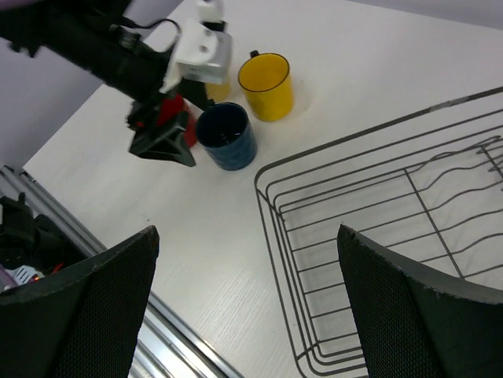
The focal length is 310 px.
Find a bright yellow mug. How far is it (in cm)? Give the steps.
Position in the image: (264, 78)
Edges: (261, 54), (269, 120)
Apparent size = √((269 − 261)² + (120 − 54)²) = 66 px
Physical size ≈ 11.3 cm
Depth = focal length × physical size ÷ apparent size = 310 × 11.3 ÷ 66 = 53.1 cm
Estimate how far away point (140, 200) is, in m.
0.569
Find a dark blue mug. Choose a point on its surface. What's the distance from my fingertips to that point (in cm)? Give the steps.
Where the fingertips would meet: pixel (246, 232), depth ≈ 14.9 cm
Dark blue mug: pixel (224, 131), depth ≈ 54.5 cm
Forward = object depth − fingertip depth = 54.5 − 14.9 = 39.6 cm
Right of the fingertips ≈ -4.4 cm
Down from the fingertips ≈ -12.3 cm
Total distance = √(forward² + right² + down²) = √(39.6² + (-4.4)² + (-12.3)²) = 41.7 cm
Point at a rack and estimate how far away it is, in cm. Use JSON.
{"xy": [414, 181], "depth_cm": 45.3}
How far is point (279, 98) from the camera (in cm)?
52.1
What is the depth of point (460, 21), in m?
0.567
